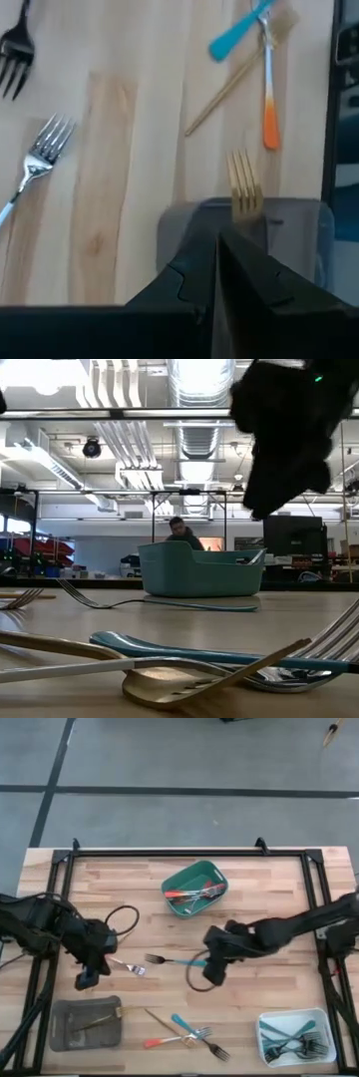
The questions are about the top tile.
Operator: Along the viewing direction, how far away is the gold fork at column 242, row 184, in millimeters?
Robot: 235 millimeters
